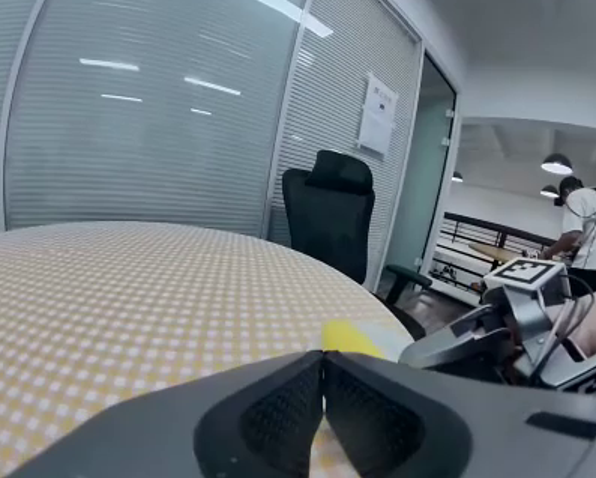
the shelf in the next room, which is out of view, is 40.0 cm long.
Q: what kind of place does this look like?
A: it looks like an indoor office space with glass partitions and blinds.
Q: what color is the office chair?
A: the office chair is black.
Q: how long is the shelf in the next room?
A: the shelf is 40.0 cm long.
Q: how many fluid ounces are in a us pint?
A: 16 fluid ounces
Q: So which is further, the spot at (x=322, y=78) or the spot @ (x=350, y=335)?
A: the spot at (x=322, y=78)
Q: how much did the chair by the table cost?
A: i can't tell the chair's price from a photo.
